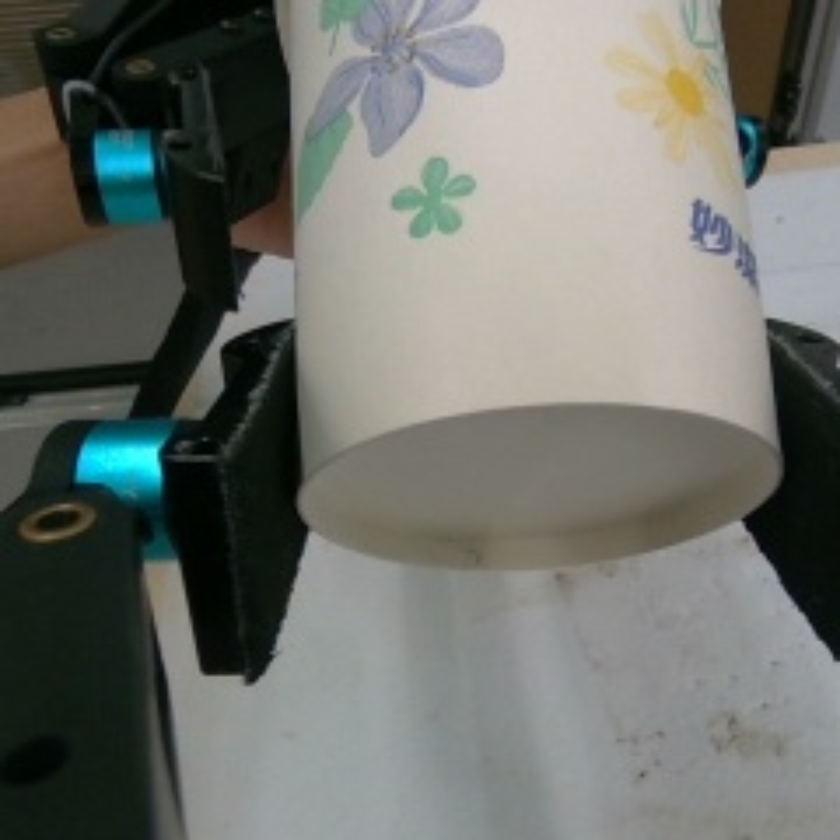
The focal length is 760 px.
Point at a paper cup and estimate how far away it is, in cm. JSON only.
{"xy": [537, 369], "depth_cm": 6.7}
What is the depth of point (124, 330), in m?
1.773
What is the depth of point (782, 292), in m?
0.414
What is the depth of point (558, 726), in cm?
22.5
